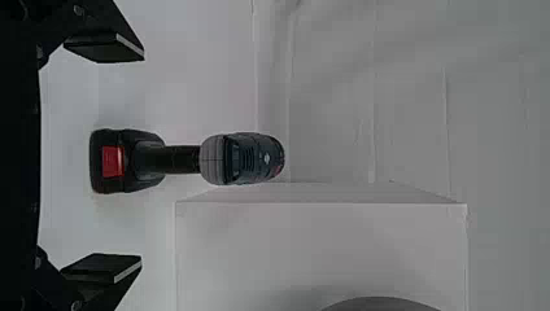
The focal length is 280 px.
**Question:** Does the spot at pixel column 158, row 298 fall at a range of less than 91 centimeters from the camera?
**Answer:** Yes

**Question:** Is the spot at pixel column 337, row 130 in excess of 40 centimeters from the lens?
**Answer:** Yes

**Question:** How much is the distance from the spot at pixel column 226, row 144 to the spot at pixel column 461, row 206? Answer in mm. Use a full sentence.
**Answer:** The spot at pixel column 461, row 206 lies at a distance from the spot at pixel column 226, row 144 of about 318 millimeters.

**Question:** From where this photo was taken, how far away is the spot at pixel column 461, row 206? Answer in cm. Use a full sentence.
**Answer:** The spot at pixel column 461, row 206 has a depth from the camera of 35.8 centimeters.

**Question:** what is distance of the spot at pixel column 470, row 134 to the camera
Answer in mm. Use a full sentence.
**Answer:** The distance from the camera to the spot at pixel column 470, row 134 is 890 millimeters.

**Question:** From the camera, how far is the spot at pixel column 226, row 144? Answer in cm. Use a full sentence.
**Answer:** From the viewpoint of this photo, the spot at pixel column 226, row 144 is 22.5 centimeters away.

